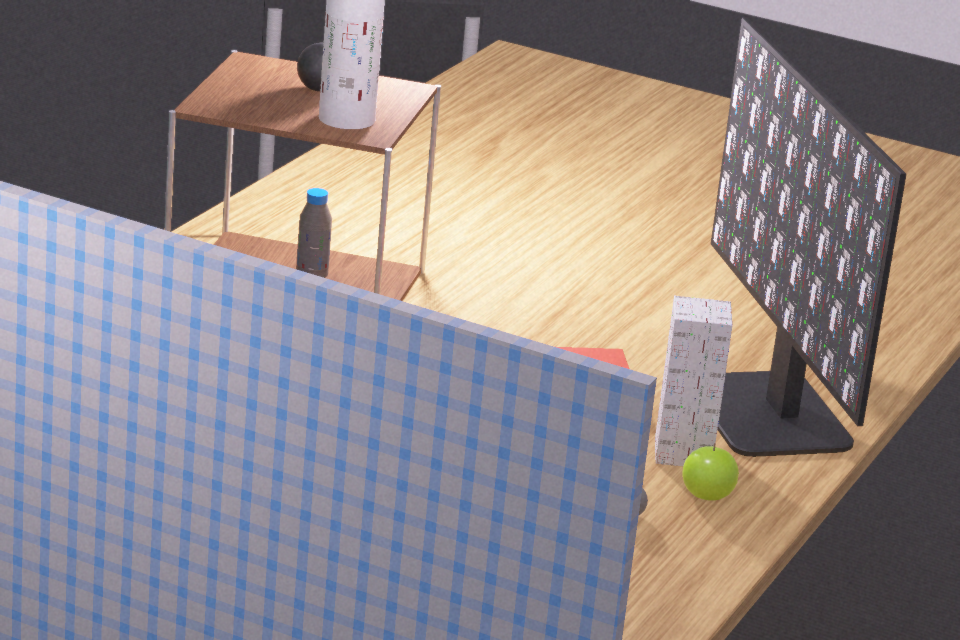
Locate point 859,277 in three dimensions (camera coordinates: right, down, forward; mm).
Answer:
(457, -51, 3171)

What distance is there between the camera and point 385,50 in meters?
5.059

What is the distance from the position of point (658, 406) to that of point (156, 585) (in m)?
0.870

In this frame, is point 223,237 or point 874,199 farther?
point 223,237

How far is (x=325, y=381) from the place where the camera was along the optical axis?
265.7 centimetres

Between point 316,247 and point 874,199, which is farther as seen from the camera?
point 316,247

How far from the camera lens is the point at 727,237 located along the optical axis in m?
3.592

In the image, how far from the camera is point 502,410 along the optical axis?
8.435 ft

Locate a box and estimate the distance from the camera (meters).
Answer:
[692,378], 3.277 meters

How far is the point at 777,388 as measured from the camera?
11.358ft

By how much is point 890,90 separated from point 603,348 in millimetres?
3990

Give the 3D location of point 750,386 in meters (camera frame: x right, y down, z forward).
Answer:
(0.363, 0.089, 3.532)

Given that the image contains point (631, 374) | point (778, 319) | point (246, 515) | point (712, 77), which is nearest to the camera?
point (631, 374)

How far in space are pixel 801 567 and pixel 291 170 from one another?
54.78 inches

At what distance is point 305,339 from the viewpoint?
2650 mm

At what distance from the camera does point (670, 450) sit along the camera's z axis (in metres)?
3.321

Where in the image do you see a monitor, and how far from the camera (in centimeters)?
(802,251), 334.0 centimeters

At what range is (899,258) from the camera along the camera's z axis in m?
3.998

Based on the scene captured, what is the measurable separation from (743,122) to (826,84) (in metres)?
3.881
